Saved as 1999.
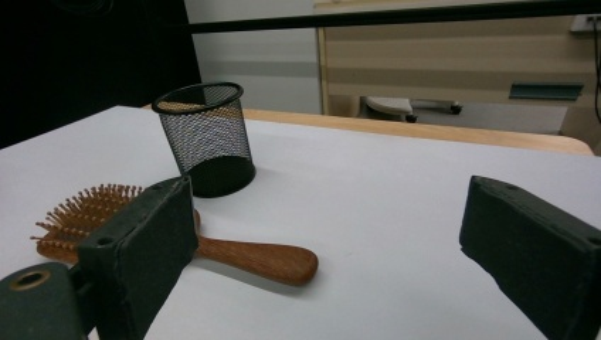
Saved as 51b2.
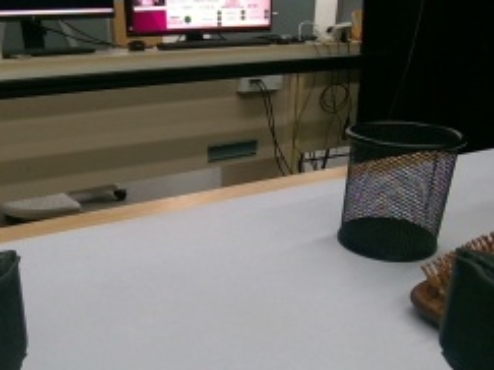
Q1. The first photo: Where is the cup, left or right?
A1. left

